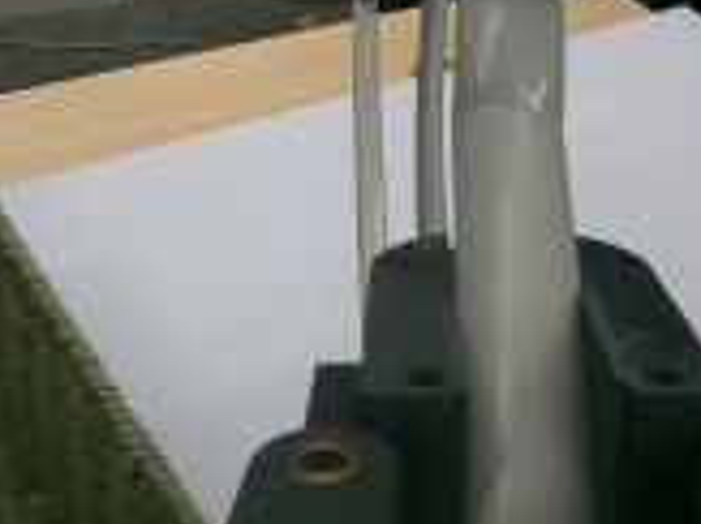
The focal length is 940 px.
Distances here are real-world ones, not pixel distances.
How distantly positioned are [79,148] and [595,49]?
0.366 m

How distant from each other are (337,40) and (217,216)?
218 millimetres

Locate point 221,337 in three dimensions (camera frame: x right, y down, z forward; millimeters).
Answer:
(-56, 33, 423)

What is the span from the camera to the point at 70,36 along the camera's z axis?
167.1 centimetres

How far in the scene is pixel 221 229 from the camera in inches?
18.48

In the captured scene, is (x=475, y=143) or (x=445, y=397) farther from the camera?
(x=475, y=143)

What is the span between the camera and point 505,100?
109 mm

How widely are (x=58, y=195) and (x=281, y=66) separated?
194mm

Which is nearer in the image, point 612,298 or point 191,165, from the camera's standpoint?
point 612,298

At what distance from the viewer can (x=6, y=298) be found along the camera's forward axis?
0.292 meters

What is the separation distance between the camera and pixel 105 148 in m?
0.519

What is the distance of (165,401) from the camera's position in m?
0.394

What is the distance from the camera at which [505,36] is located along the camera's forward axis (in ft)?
0.365

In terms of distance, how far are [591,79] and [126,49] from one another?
120.8cm

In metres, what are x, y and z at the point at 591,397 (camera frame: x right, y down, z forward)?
(0.023, 0.013, 0.087)

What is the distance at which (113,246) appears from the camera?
0.450 meters

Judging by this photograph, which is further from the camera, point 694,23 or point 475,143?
point 694,23

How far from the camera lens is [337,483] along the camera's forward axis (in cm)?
7.0

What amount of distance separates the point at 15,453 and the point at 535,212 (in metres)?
0.298

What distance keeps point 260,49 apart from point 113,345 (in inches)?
11.02

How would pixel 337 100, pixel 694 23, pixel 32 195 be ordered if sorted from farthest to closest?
pixel 694 23 > pixel 337 100 > pixel 32 195

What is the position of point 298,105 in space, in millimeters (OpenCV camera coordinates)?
(-31, -97, 581)

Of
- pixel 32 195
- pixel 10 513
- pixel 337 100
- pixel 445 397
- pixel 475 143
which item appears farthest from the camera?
pixel 337 100
